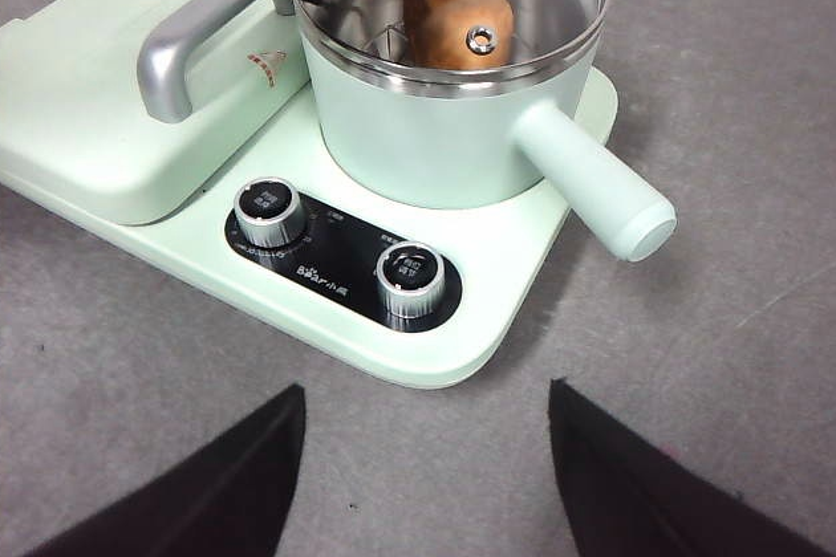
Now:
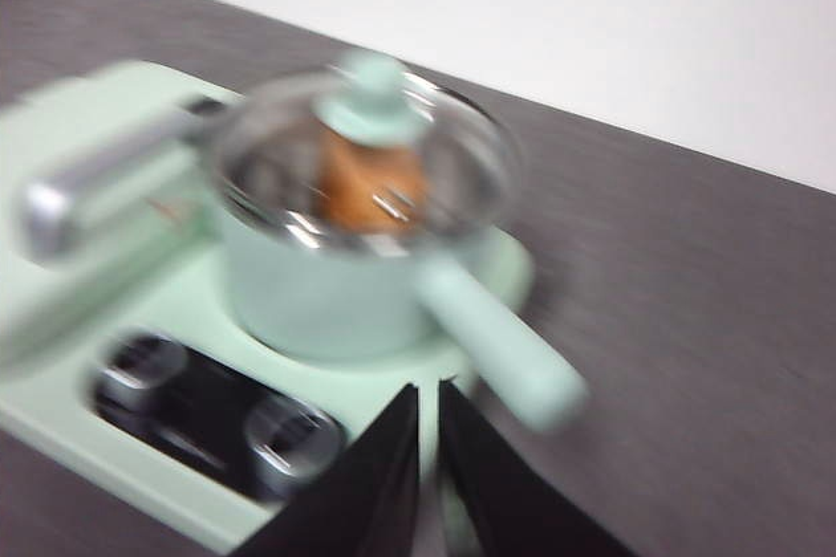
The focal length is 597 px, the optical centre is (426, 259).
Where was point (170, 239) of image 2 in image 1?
[273, 97]
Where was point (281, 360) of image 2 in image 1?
[387, 204]
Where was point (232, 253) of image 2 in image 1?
[332, 101]
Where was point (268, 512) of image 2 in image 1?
[394, 330]
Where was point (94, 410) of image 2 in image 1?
[237, 252]
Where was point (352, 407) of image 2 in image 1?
[455, 243]
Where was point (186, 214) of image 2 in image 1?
[284, 71]
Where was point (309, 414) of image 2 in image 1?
[422, 252]
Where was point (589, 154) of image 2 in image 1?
out of view
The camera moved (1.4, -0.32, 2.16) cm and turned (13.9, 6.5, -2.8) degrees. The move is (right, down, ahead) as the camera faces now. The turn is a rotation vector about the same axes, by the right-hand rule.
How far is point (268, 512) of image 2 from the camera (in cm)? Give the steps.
Match in image 1: (394, 330)
Lens distortion: small
Corrected for the turn = (394, 330) rotated by (-13.9, -6.5, 2.8) degrees = (313, 483)
Disparity in x = 313 - 268 = 45 px
Pixels from centre = 313 - 426 = -113 px
Depth = (focal length · move right - pixels from centre · move ahead) / disparity = (597 · 1.4 - (-113) · 2.16) / 45 = (835.8 - (-244.08)) / 45 = 1079.88 / 45 = 24.0 cm
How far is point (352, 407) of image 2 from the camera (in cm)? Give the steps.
Match in image 1: (455, 243)
Lens distortion: small
Corrected for the turn = (455, 243) rotated by (-13.9, -6.5, 2.8) degrees = (384, 390)
Disparity in x = 384 - 352 = 32 px
Pixels from centre = 384 - 426 = -42 px
Depth = (focal length · move right - pixels from centre · move ahead) / disparity = (597 · 1.4 - (-42) · 2.16) / 32 = (835.8 - (-90.72)) / 32 = 926.52 / 32 = 29.0 cm
